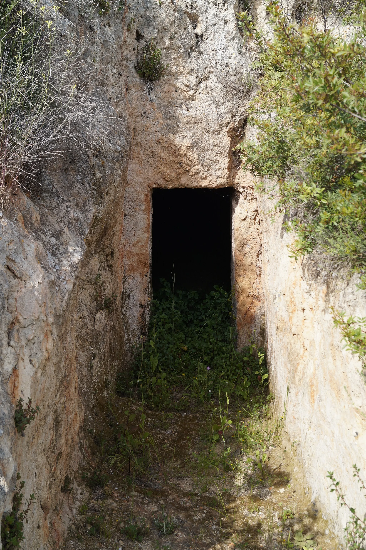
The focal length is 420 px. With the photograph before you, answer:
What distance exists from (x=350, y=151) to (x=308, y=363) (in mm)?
1825

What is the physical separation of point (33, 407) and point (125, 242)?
291 centimetres

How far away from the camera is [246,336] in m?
5.44

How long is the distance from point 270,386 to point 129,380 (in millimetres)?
1677

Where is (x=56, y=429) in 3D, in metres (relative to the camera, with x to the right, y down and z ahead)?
(-0.96, 1.18, 3.17)

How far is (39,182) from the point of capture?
3533mm

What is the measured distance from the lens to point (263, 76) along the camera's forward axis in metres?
4.96

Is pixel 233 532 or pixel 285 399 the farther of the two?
pixel 285 399

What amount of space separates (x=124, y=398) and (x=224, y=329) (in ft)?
5.26

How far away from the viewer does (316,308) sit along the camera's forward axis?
330 cm

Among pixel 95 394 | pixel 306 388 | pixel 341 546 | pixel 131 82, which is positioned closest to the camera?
pixel 341 546

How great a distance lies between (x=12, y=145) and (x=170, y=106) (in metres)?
2.45

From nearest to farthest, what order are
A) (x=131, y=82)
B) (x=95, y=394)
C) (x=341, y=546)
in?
1. (x=341, y=546)
2. (x=95, y=394)
3. (x=131, y=82)

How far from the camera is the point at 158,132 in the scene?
5133mm

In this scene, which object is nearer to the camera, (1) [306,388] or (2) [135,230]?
(1) [306,388]

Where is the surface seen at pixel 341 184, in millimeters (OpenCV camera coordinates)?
(1075, -618, 2830)

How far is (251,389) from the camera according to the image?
4887 millimetres

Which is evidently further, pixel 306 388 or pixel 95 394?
pixel 95 394

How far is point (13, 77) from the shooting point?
3.40 metres

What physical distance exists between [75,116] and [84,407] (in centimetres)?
266

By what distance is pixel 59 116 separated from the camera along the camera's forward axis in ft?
12.1

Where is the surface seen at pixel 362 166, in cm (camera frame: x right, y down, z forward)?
(108, -65, 251)

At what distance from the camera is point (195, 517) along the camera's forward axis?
3486mm
